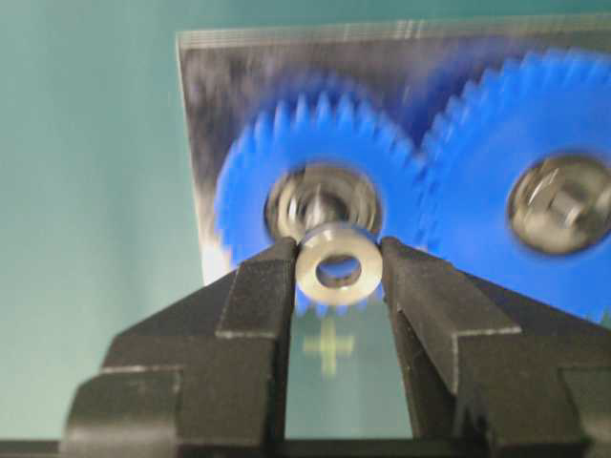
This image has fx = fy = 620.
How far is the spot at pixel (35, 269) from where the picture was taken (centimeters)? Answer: Depth: 25.4 centimeters.
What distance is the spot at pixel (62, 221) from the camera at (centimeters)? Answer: About 24.6 centimeters.
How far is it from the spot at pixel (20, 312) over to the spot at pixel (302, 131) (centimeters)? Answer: Roughly 16.3 centimeters.
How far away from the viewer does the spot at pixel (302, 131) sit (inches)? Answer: It's roughly 6.6 inches from the lens.
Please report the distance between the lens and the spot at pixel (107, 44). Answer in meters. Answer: That's 0.220 meters.
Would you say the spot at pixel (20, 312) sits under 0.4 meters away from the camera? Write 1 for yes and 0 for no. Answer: 1
